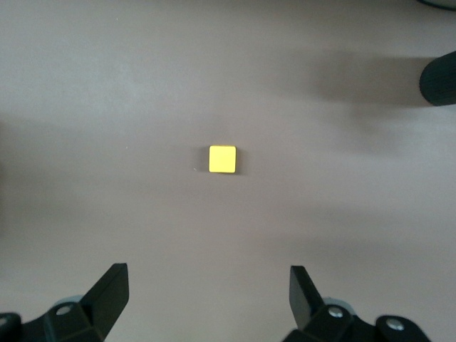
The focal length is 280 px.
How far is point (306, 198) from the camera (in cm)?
58.4
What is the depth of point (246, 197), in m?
0.59
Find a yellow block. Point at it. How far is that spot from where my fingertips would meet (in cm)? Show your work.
Where the fingertips would meet: at (211, 272), depth ≈ 16.4 cm
Yellow block: at (222, 156), depth ≈ 52.5 cm
Forward = object depth - fingertip depth = 52.5 - 16.4 = 36.1 cm
Right of the fingertips ≈ -0.3 cm
Down from the fingertips ≈ -9.0 cm
Distance = √(forward² + right² + down²) = √(36.1² + (-0.3)² + (-9.0)²) = 37.2 cm
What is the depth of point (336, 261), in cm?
60.0
